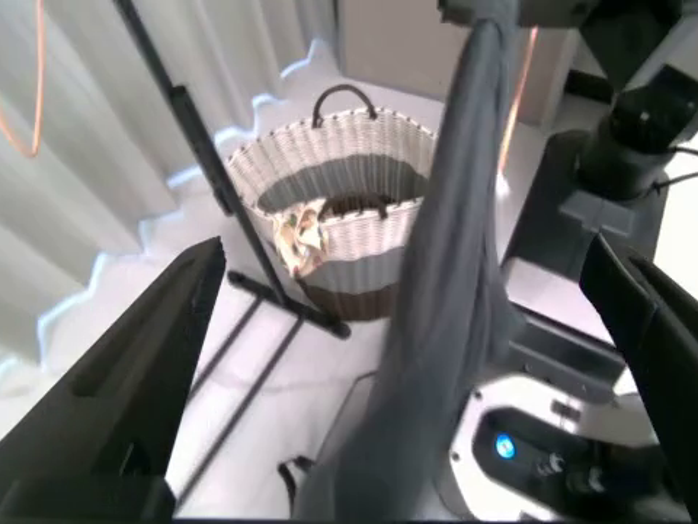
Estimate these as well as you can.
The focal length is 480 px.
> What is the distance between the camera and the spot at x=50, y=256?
130.3 cm or so.
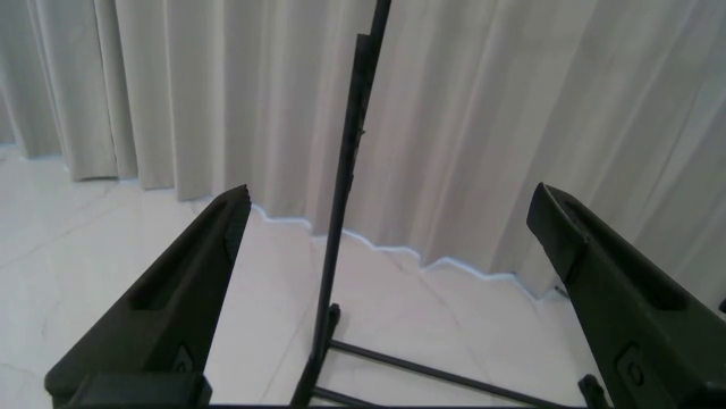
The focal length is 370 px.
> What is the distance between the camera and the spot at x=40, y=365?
77.1 cm or so.
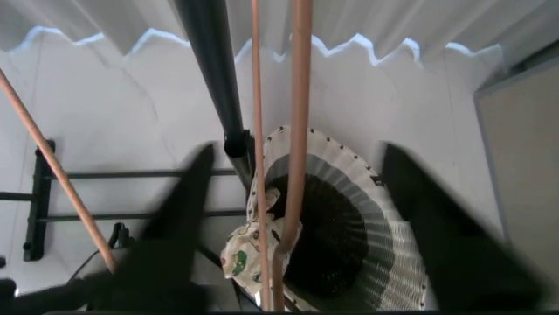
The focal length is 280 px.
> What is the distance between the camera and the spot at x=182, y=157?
102.1 cm or so.
